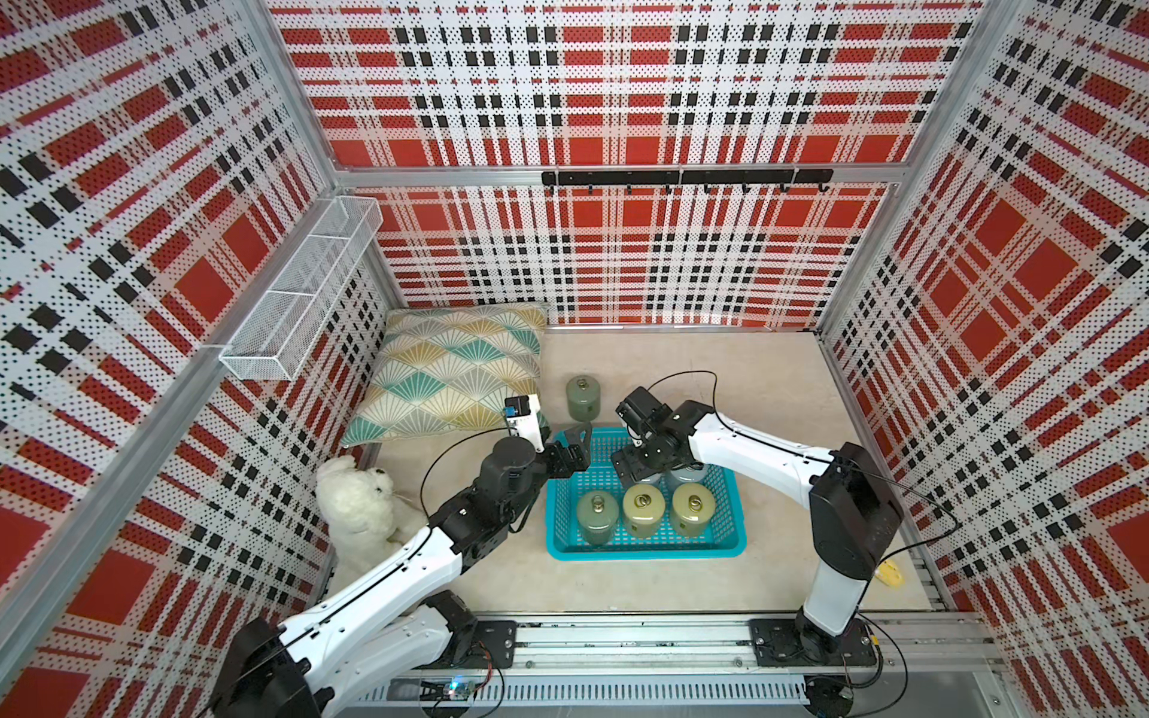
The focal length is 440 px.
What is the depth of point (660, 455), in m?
0.655
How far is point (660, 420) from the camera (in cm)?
69.9
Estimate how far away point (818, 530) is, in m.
0.488
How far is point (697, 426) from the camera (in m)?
0.616
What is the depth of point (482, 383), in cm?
92.4
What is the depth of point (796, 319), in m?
1.260
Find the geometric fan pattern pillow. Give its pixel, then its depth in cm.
(441, 371), 93.4 cm
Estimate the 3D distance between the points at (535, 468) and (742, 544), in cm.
41.9
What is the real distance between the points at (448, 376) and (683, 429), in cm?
54.3
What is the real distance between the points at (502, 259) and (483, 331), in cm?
22.3
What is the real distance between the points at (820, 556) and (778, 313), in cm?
86.6
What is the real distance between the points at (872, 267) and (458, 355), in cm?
100.7
